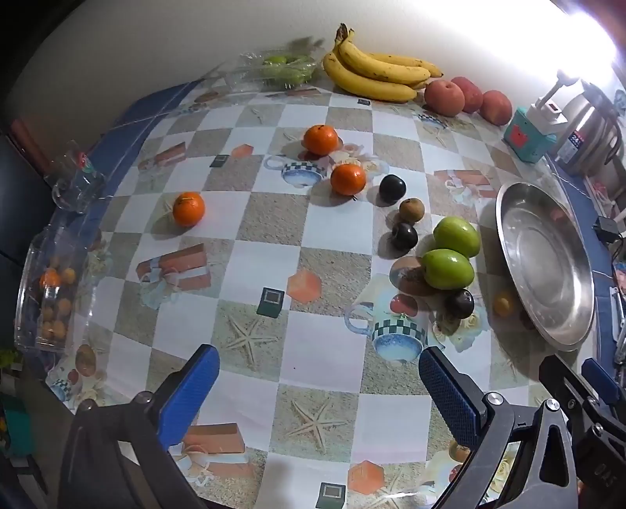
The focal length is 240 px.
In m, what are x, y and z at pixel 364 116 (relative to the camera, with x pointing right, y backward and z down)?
(0.069, -0.291, -0.232)

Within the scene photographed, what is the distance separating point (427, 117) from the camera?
0.981 feet

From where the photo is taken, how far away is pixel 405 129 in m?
0.28

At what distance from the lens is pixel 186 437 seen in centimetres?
15.4

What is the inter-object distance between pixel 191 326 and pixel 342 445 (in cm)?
16.7

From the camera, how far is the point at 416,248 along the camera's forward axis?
22.1 cm

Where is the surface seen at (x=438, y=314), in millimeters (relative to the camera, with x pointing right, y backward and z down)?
(111, -198, 36)

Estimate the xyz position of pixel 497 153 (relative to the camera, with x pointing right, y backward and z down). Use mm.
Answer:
(301, -279, -204)

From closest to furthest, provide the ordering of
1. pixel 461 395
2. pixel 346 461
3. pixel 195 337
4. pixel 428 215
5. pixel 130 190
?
pixel 461 395 → pixel 346 461 → pixel 195 337 → pixel 428 215 → pixel 130 190

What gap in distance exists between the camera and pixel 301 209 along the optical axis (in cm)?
23.7

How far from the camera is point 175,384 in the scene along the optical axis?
7.0 centimetres

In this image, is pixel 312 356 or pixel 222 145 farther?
pixel 222 145

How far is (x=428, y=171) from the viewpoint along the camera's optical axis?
256 millimetres

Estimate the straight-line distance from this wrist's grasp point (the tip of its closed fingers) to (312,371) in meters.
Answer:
0.07

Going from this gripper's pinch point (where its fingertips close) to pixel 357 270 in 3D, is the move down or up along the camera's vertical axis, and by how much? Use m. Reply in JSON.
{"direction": "up", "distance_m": 0.039}

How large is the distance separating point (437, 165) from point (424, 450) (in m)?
0.32

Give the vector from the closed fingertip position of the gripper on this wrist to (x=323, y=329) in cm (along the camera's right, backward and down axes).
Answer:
(0.6, -6.4, 0.9)

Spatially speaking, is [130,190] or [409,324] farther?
[130,190]

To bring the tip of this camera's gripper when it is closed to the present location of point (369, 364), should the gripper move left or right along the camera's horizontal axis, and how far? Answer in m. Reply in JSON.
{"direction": "right", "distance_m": 0.044}

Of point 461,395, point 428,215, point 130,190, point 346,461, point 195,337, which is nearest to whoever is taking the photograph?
point 461,395

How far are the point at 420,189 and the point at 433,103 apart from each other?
21.2 cm

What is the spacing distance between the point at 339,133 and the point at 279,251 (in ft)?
0.62

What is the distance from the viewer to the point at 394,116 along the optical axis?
0.961 feet

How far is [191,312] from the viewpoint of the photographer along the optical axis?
200 mm

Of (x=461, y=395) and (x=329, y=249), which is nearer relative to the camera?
(x=461, y=395)

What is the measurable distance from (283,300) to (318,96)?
1.102 feet

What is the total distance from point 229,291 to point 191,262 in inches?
2.20
